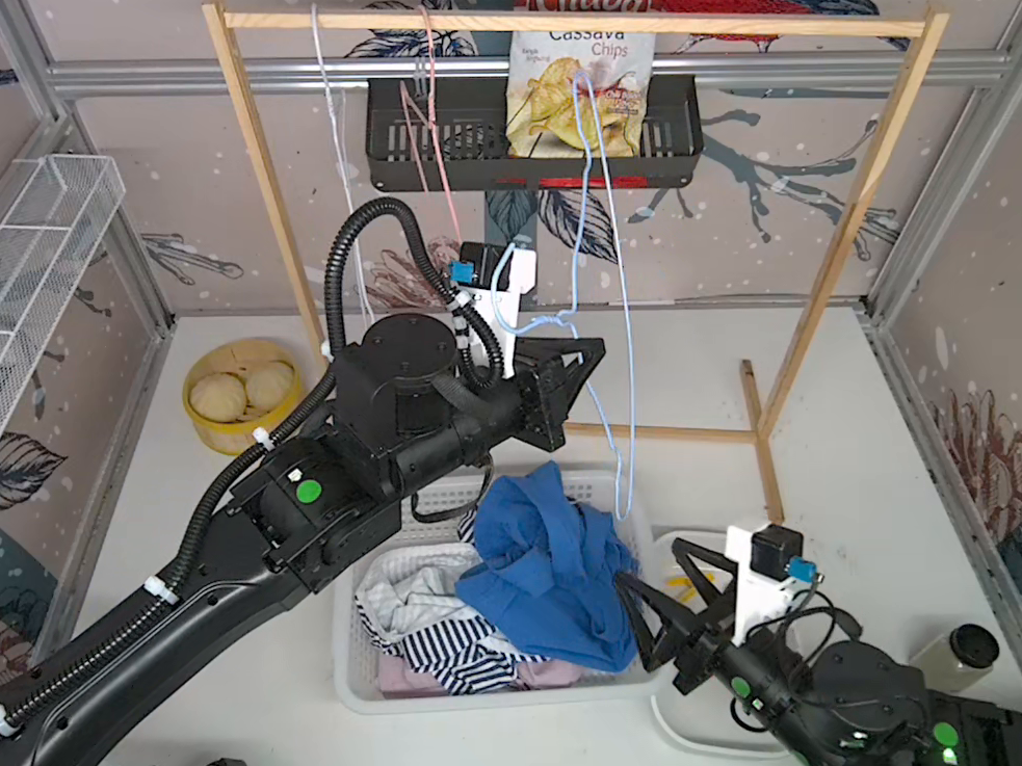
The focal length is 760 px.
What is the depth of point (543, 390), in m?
0.510
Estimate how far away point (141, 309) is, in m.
1.232
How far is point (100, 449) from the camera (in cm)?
112.8
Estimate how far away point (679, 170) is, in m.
0.943
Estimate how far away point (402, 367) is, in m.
0.435
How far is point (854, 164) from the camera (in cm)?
112.1
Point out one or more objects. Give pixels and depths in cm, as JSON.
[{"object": "white wire mesh shelf", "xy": [42, 251], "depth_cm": 87.4}]
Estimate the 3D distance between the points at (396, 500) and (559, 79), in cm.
61.0
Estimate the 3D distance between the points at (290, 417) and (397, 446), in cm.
8.8
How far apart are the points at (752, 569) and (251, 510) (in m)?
0.360
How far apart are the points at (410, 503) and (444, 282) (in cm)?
16.9
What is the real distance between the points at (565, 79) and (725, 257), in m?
0.499
